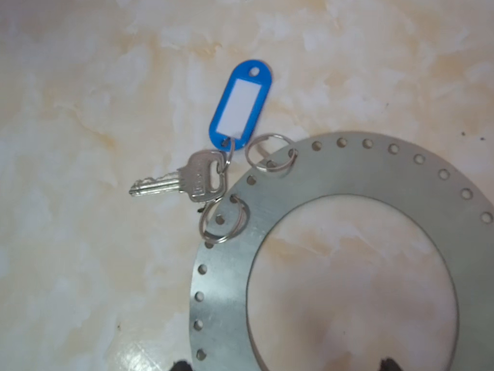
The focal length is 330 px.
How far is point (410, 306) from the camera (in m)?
0.131
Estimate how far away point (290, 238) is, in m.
0.147
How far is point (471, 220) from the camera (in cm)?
13.3
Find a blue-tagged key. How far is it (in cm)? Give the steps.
Location: (238, 110)
Edge pixels: (222, 150), (258, 60)
Size in the image = sqrt((258 - 222)**2 + (150 - 60)**2) = 97 px
Real size ~ 4.9 cm
Depth = focal length * real size / size in the image = 330 * 4.9 / 97 = 16.7 cm
